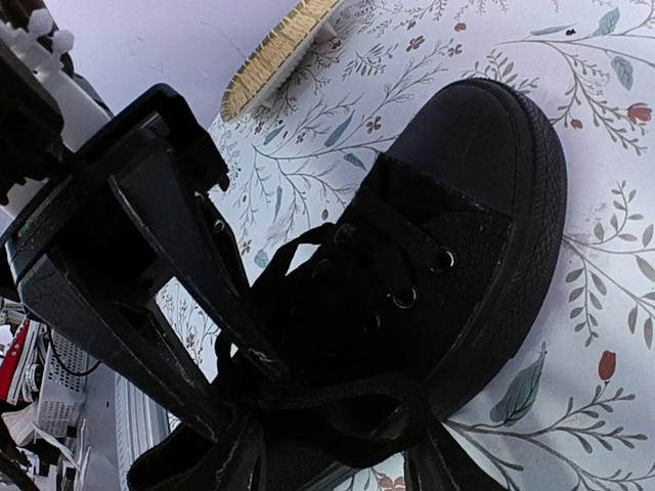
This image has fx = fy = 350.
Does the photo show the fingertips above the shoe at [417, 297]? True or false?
False
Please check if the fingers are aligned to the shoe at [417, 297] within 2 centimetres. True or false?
False
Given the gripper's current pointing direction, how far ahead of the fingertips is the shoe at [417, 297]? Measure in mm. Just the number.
27
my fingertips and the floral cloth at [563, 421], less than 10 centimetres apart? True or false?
True
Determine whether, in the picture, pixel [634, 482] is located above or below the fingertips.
Below
